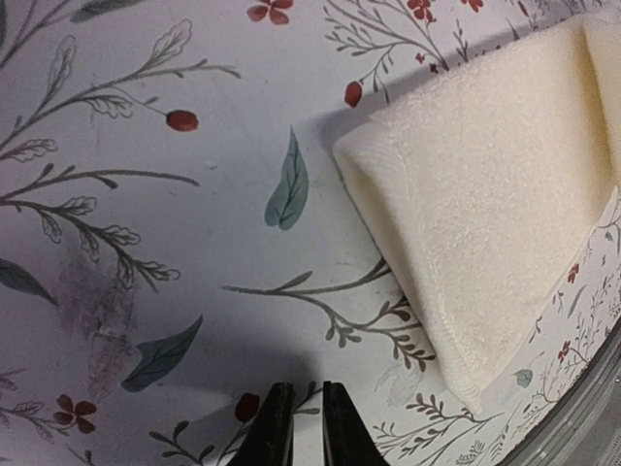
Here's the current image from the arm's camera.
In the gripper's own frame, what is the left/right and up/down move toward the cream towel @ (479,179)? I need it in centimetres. Right: 6.0 cm; up: 5.8 cm.
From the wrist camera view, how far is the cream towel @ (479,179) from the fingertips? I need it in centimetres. 9.3 cm.
